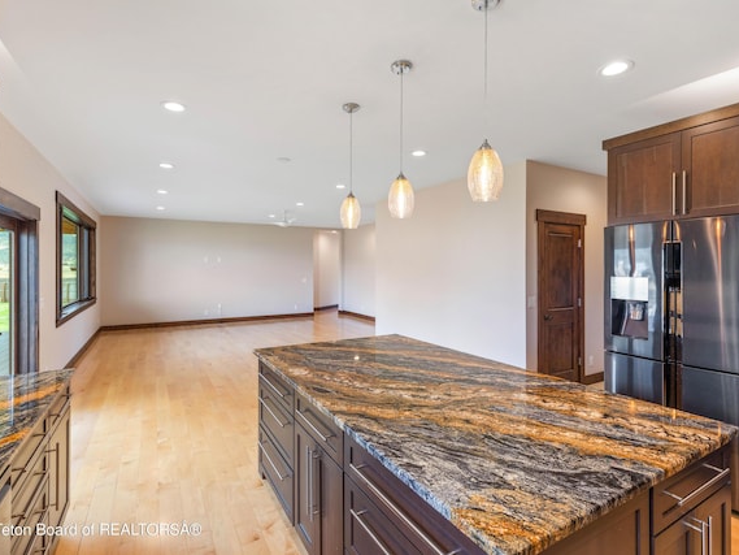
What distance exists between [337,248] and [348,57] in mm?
10940

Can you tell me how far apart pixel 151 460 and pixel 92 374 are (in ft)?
9.87

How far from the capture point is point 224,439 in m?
3.20

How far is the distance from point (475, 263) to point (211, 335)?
5.83m

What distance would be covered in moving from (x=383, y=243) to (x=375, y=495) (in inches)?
215

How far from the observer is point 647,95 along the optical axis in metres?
2.65

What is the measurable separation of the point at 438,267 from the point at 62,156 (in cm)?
455

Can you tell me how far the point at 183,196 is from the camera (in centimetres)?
608

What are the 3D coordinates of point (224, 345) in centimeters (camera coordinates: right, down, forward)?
(-273, 126, 700)

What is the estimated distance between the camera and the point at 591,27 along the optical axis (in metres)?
1.89

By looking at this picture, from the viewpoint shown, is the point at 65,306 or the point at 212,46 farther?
the point at 65,306

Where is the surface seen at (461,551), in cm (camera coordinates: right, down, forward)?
(22, 65, 90)

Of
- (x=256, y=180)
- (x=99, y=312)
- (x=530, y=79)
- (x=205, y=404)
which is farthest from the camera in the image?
(x=99, y=312)

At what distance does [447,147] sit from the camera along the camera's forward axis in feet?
12.1

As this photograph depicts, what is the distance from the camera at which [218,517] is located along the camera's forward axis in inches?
87.5

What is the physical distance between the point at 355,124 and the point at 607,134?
2.23 m

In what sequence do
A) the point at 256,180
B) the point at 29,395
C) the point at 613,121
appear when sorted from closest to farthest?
the point at 29,395 → the point at 613,121 → the point at 256,180

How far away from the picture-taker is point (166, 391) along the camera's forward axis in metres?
4.39

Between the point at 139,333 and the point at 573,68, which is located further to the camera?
the point at 139,333

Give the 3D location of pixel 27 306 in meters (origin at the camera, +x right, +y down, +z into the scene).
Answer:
(-3.35, 0.28, 3.60)

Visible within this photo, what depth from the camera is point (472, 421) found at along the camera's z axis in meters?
1.39

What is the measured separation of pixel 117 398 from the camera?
163 inches

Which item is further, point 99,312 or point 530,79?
point 99,312
